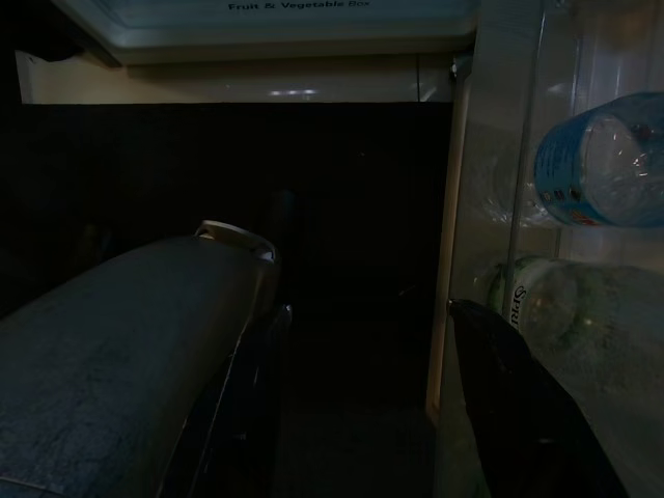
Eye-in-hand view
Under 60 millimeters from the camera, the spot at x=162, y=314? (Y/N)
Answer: N
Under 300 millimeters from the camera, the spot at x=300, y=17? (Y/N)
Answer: N
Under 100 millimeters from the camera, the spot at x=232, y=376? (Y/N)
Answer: Y
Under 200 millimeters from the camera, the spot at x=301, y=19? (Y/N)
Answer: N
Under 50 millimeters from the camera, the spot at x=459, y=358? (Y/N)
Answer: N
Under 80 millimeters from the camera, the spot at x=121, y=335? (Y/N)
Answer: N
